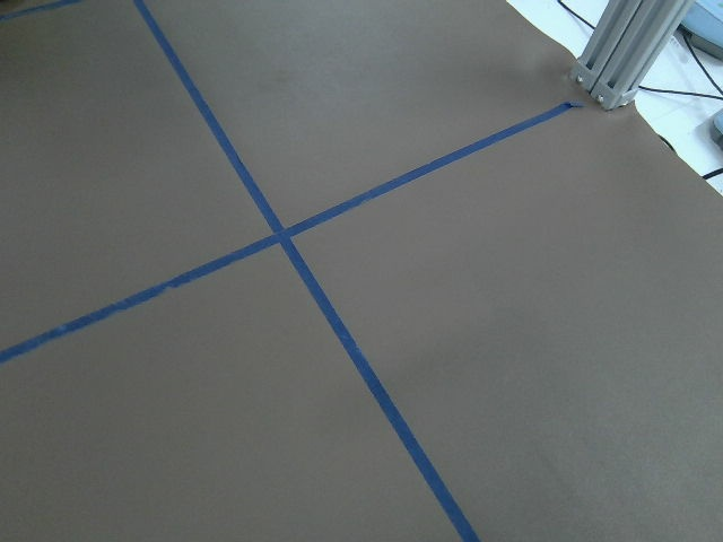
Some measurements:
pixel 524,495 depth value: 0.36 m
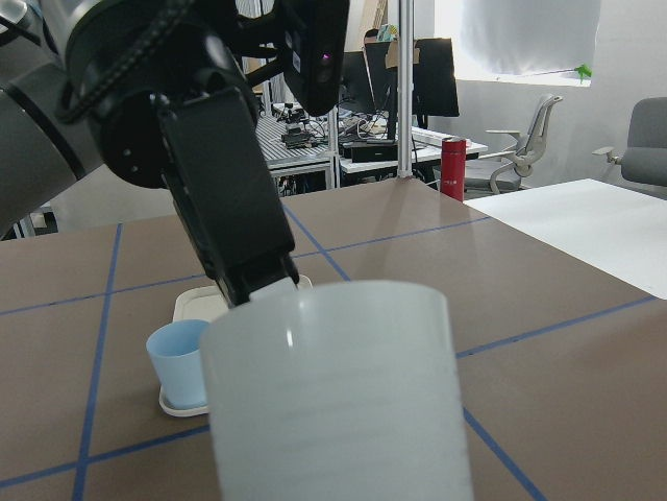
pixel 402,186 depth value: 1.35 m
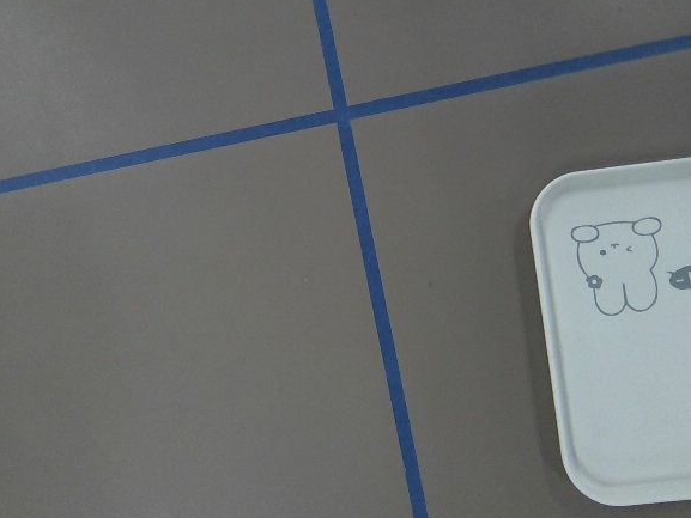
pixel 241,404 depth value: 0.39 m
